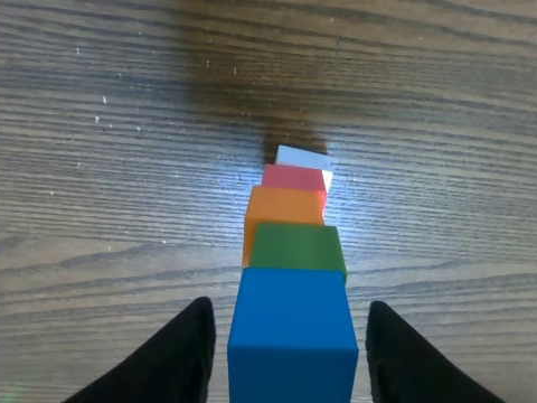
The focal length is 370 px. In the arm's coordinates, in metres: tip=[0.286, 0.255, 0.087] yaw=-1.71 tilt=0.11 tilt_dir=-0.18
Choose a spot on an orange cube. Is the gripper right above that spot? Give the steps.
Orange cube: pixel (280, 205)
Spot straight below the gripper: (290, 317)
Error right in the image: about -0.004 m
Error up in the image: about 0.020 m
Image right, in the arm's axes = (cos(yaw), sin(yaw)) = (cos(-1.71), sin(-1.71)) = (-0.139, -0.990)
Image up, in the arm's axes = (-sin(yaw), cos(yaw)) = (0.990, -0.139)
Move = error right * image right + error up * image up = -0.004 * (-0.139, -0.990) + 0.020 * (0.990, -0.139) = (0.020, 0.001) m
Goal = tip + move = (0.286, 0.255) + (0.020, 0.001) = (0.306, 0.256) m
Distance to move = sqrt(0.020^2 + 0.001^2) = 0.02002 m
Lined up (within 0.02 m)? 0.02002 >= 0.02, so no
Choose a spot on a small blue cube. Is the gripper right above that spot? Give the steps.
Small blue cube: pixel (292, 352)
Spot straight below the gripper: (290, 317)
Error right in the image: about 0.000 m
Error up in the image: about 0.011 m (as if seen from straight overhead; perspective puts the point's pixel below the landing spot)
Image right, in the arm's axes = (cos(yaw), sin(yaw)) = (cos(-1.71), sin(-1.71)) = (-0.139, -0.990)
Image up, in the arm's axes = (-sin(yaw), cos(yaw)) = (0.990, -0.139)
Move = error right * image right + error up * image up = 0.000 * (-0.139, -0.990) + 0.011 * (0.990, -0.139) = (0.011, -0.002) m
Goal = tip + move = (0.286, 0.255) + (0.011, -0.002) = (0.297, 0.253) m
Distance to move = sqrt(0.011^2 + (-0.002)^2) = 0.011 m
Lined up (within 0.02 m)? 0.011 < 0.02, so yes
